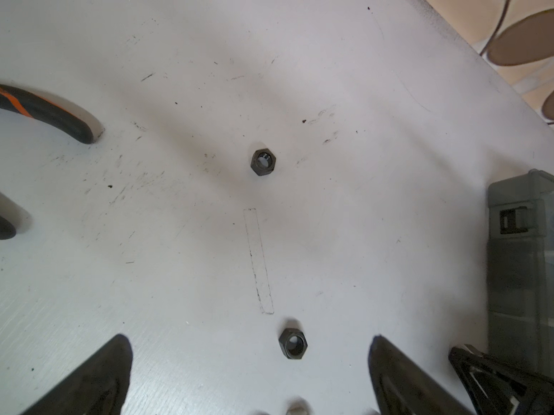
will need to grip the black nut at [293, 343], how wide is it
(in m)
0.024 meters
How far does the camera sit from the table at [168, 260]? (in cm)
19.6 centimeters
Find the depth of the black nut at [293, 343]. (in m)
0.210 meters
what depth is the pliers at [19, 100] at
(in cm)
16.7 centimeters
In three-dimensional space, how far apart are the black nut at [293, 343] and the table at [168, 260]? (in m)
0.127 meters
